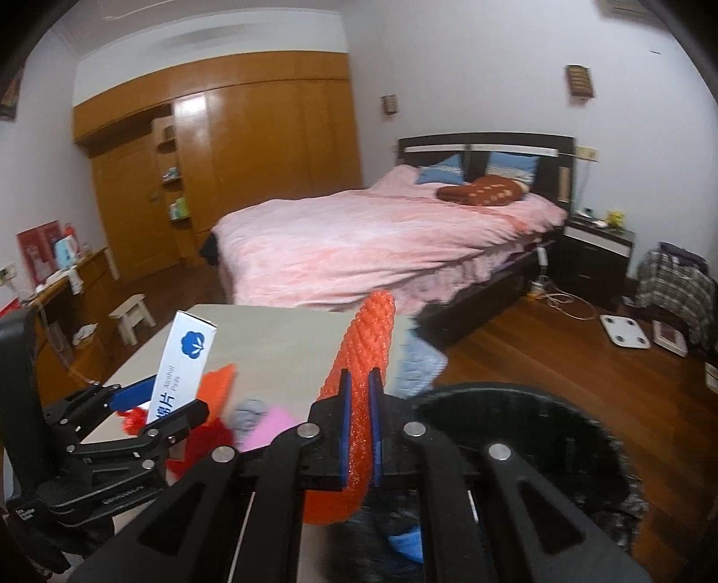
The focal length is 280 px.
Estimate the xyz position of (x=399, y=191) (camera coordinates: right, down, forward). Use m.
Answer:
(0.335, -0.950, 2.136)

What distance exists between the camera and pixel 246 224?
1.41 meters

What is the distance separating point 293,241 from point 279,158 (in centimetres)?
268.4

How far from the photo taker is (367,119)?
3.02 metres

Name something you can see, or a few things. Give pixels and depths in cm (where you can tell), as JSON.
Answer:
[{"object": "grey wad", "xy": [251, 413], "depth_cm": 30.2}, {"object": "orange foam net", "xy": [366, 359]}, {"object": "black trash bin", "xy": [602, 435]}]

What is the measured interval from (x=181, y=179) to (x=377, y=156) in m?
2.42

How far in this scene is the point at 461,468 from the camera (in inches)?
2.48

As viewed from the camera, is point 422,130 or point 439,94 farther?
point 422,130

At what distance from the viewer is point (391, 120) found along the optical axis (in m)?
2.71

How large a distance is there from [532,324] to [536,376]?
392 mm

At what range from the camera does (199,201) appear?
2603 millimetres

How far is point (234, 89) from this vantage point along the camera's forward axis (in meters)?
2.21

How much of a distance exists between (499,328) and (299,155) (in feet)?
10.02

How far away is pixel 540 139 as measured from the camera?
1432 millimetres

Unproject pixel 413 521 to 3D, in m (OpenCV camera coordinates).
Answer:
(0.079, 0.314, 0.307)

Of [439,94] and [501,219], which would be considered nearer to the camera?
[501,219]

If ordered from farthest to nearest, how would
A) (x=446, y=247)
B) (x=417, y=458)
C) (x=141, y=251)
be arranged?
(x=141, y=251), (x=446, y=247), (x=417, y=458)

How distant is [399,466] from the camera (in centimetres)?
6.8
